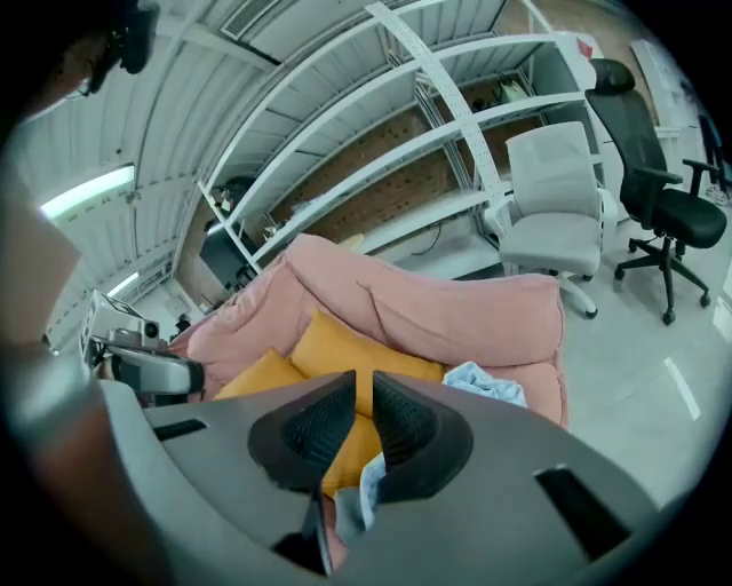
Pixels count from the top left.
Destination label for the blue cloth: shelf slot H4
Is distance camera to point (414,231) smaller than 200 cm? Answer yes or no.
Yes.
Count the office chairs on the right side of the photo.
Two office chairs
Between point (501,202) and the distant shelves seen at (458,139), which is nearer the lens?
Point (501,202).
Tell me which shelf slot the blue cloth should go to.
The blue cloth should go to shelf slot H4.
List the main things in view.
Pink sofa, yellow cushions, light blue cloth, white shelves, office chairs, gripper
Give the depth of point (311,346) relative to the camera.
About 37.8 cm.
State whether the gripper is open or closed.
Slightly open
